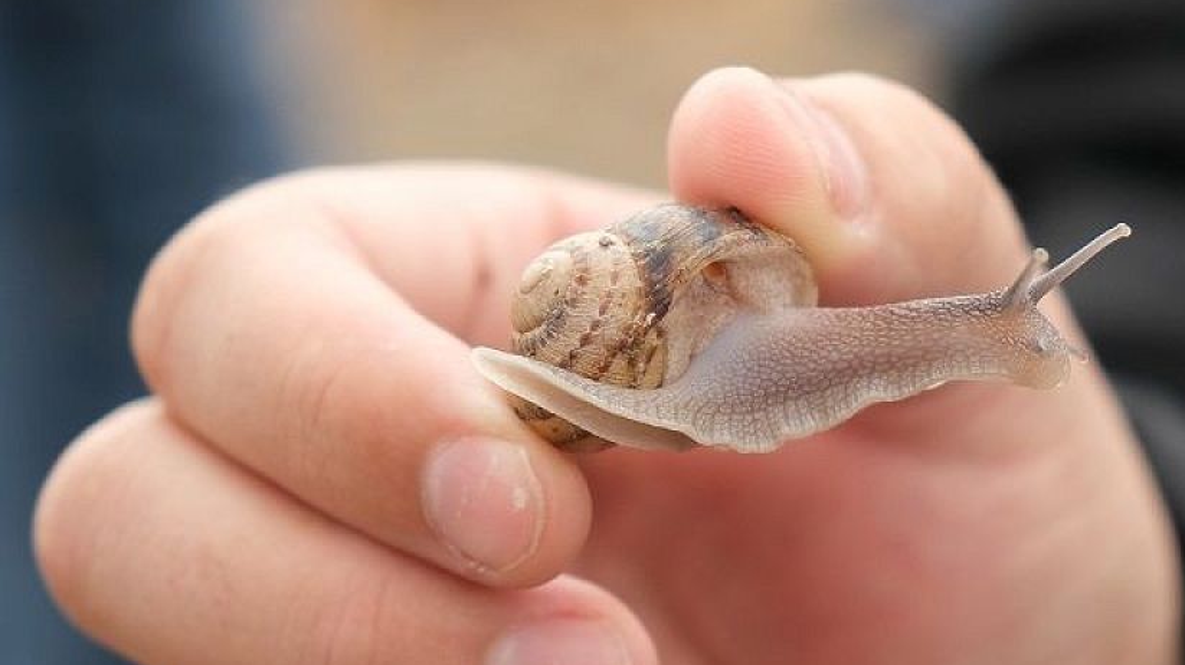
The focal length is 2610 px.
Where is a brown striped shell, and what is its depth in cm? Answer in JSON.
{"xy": [645, 300], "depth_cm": 22.2}
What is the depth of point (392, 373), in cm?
22.1
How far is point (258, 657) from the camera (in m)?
0.232
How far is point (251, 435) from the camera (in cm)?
23.1
